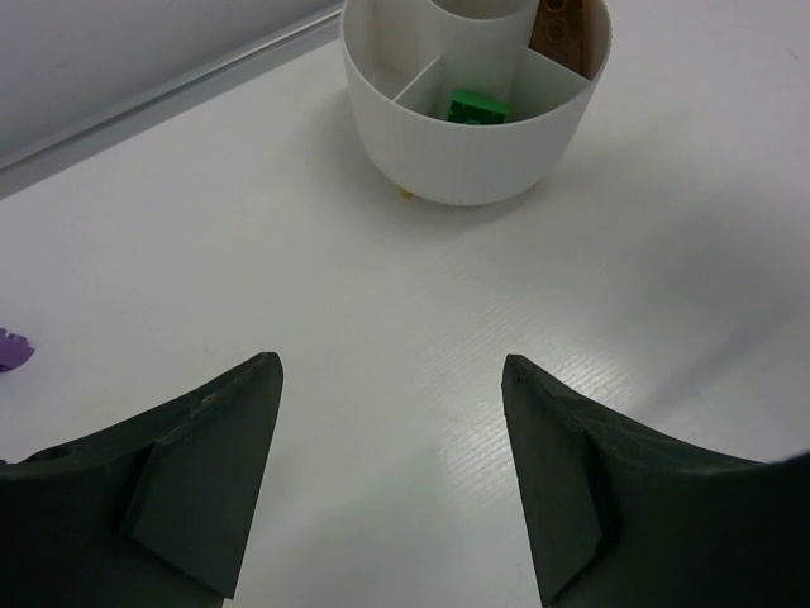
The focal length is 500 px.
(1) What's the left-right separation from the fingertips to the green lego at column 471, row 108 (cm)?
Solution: Right 3.9 centimetres
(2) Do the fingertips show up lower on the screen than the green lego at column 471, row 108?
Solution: Yes
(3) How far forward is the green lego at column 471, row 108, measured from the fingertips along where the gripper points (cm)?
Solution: ~16.8 centimetres
